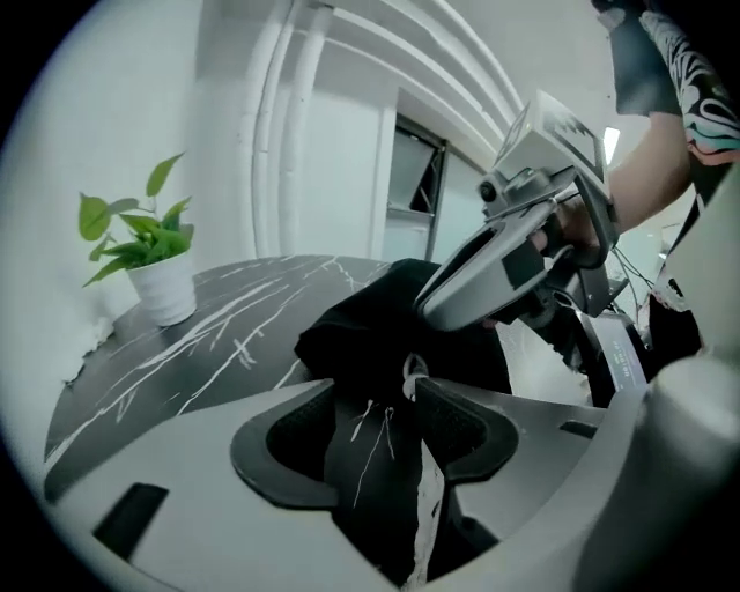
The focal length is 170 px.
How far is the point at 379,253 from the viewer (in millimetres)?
1202

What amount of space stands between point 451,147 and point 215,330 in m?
2.27

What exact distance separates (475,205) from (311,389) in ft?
8.90

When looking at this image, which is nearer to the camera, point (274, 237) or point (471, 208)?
point (274, 237)

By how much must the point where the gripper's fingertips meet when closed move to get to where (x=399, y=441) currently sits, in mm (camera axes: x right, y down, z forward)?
(13, 62, 4)

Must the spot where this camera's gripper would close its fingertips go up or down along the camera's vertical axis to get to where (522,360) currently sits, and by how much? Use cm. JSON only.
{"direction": "down", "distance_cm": 4.1}

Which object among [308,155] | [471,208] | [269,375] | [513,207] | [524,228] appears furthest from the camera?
[471,208]

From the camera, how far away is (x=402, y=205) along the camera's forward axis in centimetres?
177.7

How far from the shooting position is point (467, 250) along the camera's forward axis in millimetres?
139

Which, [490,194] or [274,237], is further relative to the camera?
[274,237]

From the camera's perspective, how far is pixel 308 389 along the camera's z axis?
0.08 metres

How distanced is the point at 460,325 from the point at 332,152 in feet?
3.33

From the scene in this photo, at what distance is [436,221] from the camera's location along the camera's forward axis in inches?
68.17

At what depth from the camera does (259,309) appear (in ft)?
0.81

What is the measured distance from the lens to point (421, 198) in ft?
5.71

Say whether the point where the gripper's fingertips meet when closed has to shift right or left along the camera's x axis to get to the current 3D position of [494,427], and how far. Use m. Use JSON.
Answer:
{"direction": "right", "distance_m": 0.029}

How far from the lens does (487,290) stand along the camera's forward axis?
8.6 cm

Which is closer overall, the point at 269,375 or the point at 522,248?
the point at 522,248

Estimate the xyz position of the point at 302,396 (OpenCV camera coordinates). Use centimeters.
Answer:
(-3.2, 4.6, 7.1)

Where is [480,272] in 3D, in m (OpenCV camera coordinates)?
(0.057, -0.012, 0.085)

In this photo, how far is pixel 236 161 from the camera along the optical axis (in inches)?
16.73

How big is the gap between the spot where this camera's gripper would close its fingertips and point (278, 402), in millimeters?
69

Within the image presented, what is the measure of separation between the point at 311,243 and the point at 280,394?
0.92 m

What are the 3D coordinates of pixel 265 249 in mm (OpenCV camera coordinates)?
(-437, -190, 634)

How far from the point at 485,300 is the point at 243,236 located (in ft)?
2.48

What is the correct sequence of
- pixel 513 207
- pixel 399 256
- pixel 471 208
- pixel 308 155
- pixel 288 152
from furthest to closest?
pixel 471 208 > pixel 399 256 > pixel 308 155 > pixel 288 152 > pixel 513 207

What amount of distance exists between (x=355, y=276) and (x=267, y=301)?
0.21 m
